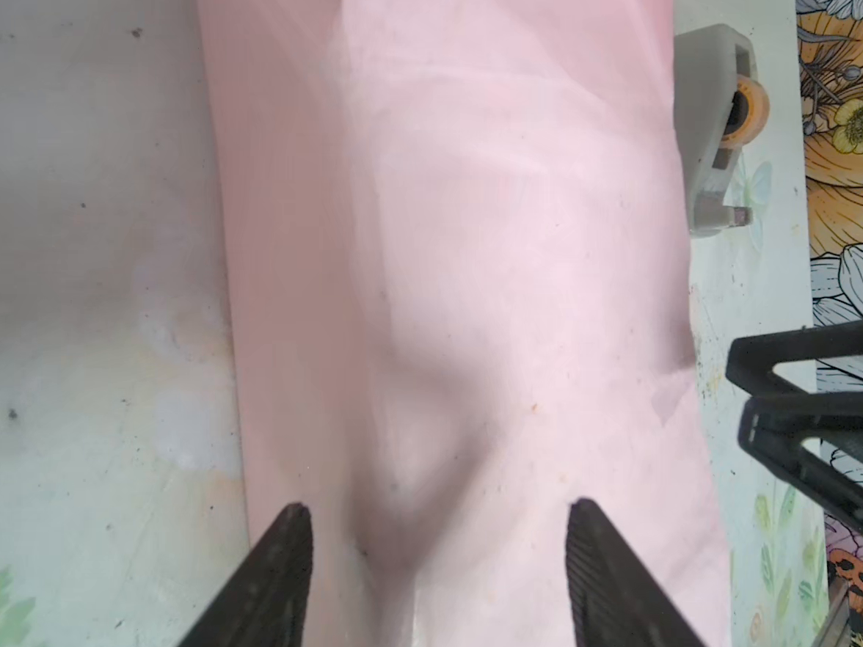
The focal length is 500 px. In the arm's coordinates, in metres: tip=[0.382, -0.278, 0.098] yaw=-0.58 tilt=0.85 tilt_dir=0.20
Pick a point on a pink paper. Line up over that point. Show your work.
Pink paper: pixel (438, 39)
Spot straight below the gripper: (417, 525)
Offset right in the image ≈ -0.003 m
Offset up in the image ≈ 0.090 m
Image right, in the arm's axes = (cos(yaw), sin(yaw)) = (cos(-0.58), sin(-0.58)) = (0.836, -0.548)
Image up, in the arm's axes = (-sin(yaw), cos(yaw)) = (0.548, 0.836)
Move = offset right × image right + offset up × image up = -0.003 × (0.836, -0.548) + 0.090 × (0.548, 0.836) = (0.047, 0.077) m
Goal = tip + move = (0.382, -0.278) + (0.047, 0.077) = (0.429, -0.201) m
Length of the move = √(0.047² + 0.077²) = 0.090 m
Already lined up (within 0.02 m)? 0.090 ≥ 0.02, so no
